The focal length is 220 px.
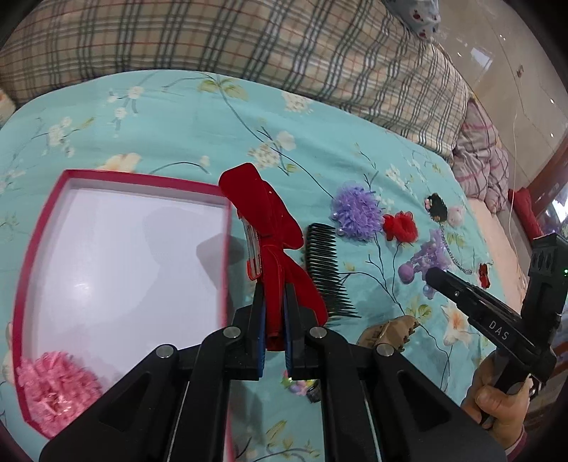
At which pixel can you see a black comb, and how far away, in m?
[323,270], 0.248 m

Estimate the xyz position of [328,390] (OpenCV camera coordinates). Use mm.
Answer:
(16, 45, 51)

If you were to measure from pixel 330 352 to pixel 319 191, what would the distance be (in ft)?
0.86

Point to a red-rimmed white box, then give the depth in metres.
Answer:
(142, 177), 0.195 metres

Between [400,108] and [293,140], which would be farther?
[400,108]

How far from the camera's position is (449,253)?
0.33 metres

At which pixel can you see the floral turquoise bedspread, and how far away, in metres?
[199, 135], 0.254 metres

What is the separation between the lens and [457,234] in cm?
36.5

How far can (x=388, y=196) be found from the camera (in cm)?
33.2

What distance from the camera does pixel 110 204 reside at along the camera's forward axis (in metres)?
0.19

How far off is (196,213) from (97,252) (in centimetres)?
11.4

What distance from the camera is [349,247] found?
276mm

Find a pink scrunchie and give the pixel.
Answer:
(53, 384)

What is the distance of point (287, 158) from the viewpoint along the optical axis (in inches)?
11.82

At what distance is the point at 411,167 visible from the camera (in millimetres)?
400

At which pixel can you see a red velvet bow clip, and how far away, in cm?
(270, 213), 14.3 cm

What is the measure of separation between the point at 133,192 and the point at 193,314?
0.15 m

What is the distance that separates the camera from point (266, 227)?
0.460 ft

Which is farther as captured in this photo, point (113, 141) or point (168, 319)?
point (113, 141)

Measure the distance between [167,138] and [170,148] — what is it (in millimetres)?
17

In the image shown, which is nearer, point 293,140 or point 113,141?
point 113,141

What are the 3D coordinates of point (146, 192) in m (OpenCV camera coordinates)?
(-0.139, -0.045, 0.208)
